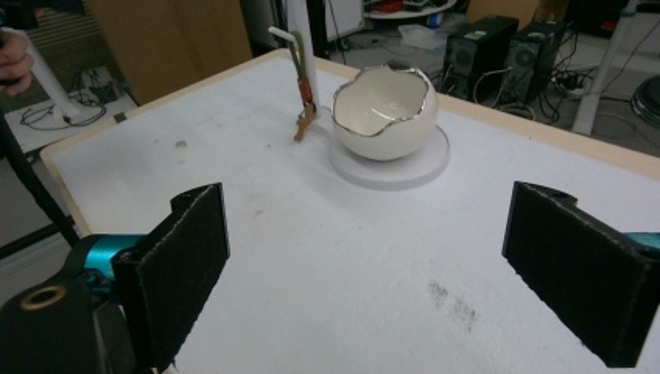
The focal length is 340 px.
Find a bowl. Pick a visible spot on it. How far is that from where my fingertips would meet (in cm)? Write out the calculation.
Where the fingertips would meet: at (356, 206), depth ≈ 11.2 cm
Bowl: at (386, 103), depth ≈ 45.7 cm
Ahead = object depth - fingertip depth = 45.7 - 11.2 = 34.5 cm
Right of the fingertips ≈ 6.8 cm
Down from the fingertips ≈ -11.8 cm
Total distance = sqrt(ahead^2 + right^2 + down^2) = sqrt(34.5^2 + 6.8^2 + (-11.8)^2) = 37.1 cm
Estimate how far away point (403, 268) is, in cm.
33.2
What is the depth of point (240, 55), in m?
2.121
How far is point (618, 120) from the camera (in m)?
1.548
